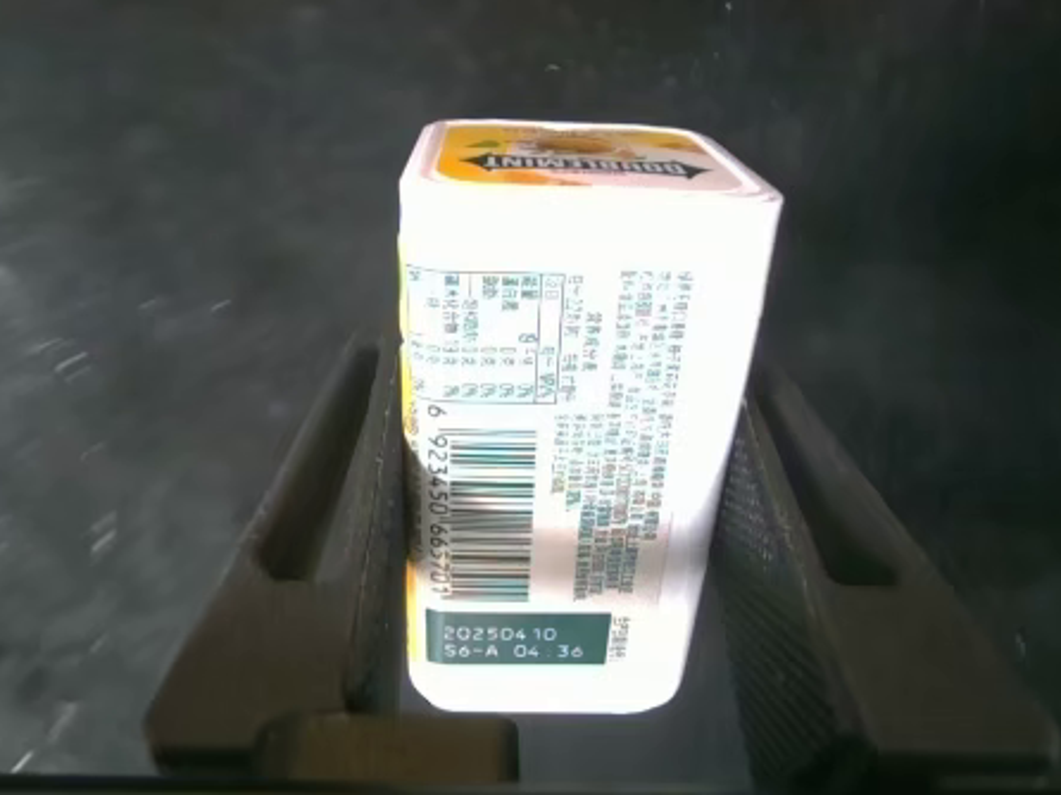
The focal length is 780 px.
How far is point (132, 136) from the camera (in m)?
0.126
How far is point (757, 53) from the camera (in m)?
0.112
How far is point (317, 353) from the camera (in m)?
0.140
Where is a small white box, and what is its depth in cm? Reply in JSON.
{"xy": [588, 232], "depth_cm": 9.4}
